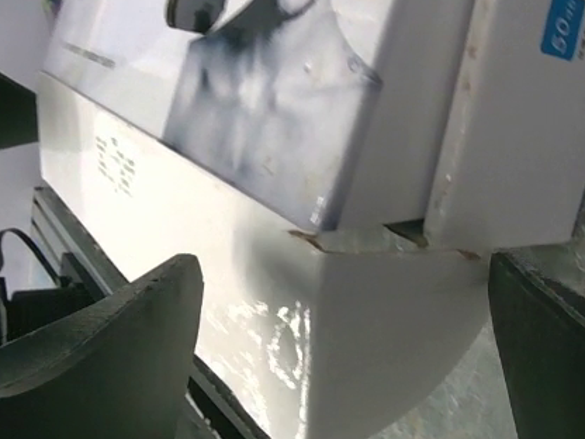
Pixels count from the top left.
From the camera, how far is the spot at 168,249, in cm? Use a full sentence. The spot at 168,249 lies at roughly 20.3 centimeters from the camera.
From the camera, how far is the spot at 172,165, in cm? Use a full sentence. The spot at 172,165 lies at roughly 19.1 centimeters from the camera.
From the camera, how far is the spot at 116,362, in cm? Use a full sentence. The spot at 116,362 lies at roughly 9.8 centimeters from the camera.
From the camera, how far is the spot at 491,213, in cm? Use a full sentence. The spot at 491,213 lies at roughly 15.1 centimeters from the camera.
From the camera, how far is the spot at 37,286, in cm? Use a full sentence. The spot at 37,286 lies at roughly 79.9 centimeters from the camera.
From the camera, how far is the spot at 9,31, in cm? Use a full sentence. The spot at 9,31 lies at roughly 75.2 centimeters from the camera.
